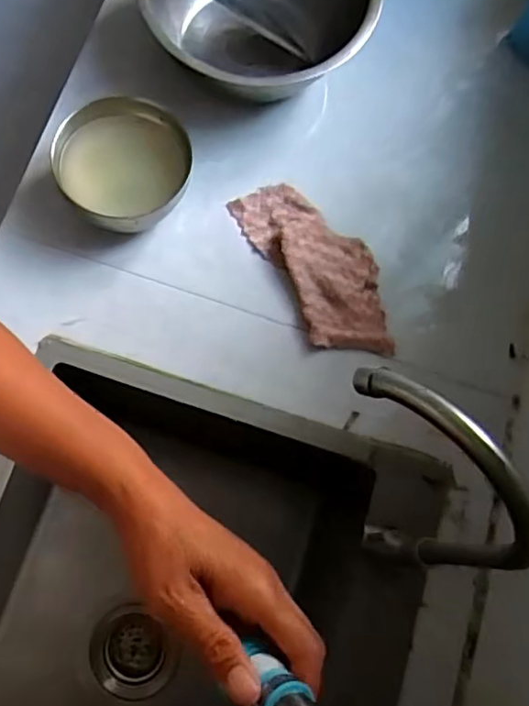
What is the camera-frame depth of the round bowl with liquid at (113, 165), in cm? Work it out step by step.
Opposite edges: (50, 165), (192, 165)
Real span parallel to the image plane ≈ 15.8 cm
Apparent span = 192 - 50 = 142 px
Focal length ≈ 610 px
Distance from the camera = focal length × real span / apparent span = 610 × 15.8 / 142 = 67.9 cm
